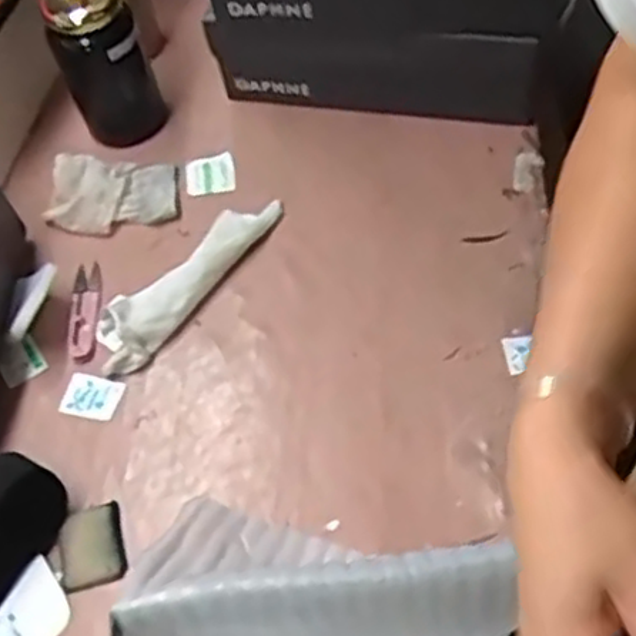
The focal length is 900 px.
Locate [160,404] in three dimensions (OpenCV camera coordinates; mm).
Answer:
(-123, 68, 712)

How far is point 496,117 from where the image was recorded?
0.827 m

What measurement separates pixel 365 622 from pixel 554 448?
22.4 cm

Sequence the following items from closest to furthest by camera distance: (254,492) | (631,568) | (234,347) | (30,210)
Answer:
(631,568)
(254,492)
(234,347)
(30,210)

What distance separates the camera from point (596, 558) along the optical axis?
326 mm

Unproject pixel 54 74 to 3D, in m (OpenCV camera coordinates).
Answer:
(-0.248, -0.229, 0.893)

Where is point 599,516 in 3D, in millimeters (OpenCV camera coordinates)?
(107, 76, 335)

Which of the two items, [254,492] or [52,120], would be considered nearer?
[254,492]

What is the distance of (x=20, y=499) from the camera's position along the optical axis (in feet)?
2.044

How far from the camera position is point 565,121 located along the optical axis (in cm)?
82.3

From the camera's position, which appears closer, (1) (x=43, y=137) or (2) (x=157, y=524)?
(2) (x=157, y=524)

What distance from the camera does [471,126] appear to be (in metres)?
0.826

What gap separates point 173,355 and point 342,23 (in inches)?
12.18

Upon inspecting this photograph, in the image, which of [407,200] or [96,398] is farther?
[407,200]

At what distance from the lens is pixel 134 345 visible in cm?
71.8

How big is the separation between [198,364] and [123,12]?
1.028ft

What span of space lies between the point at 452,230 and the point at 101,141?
13.50 inches

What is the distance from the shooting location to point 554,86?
2.610 ft

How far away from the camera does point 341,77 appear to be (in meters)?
0.826

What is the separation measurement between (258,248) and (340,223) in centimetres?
7.3

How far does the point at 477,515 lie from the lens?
62.2cm

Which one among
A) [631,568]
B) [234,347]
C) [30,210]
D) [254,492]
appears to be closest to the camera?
[631,568]

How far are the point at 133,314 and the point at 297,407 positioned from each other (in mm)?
151
